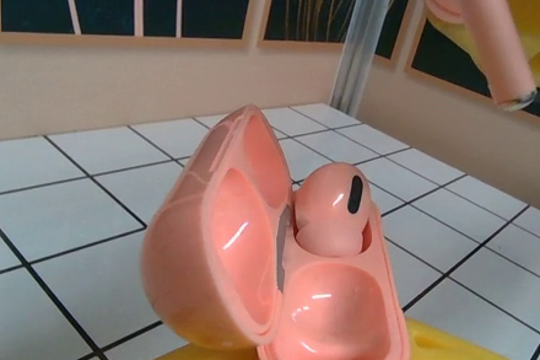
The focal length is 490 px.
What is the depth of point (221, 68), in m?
0.68
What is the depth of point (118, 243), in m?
0.39
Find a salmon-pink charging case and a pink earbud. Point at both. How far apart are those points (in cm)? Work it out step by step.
Salmon-pink charging case: pixel (232, 281), depth ~ 6.4 cm
Pink earbud: pixel (333, 202), depth ~ 9.1 cm
Gap across the image ~ 1.7 cm
Depth gap = 9.1 - 6.4 = 2.7 cm
Distance = sqrt(gap across the image**2 + depth gap**2) = sqrt(1.7**2 + 2.7**2) = 3.2 cm
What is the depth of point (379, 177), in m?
0.65
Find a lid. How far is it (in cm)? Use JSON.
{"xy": [216, 235], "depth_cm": 6.4}
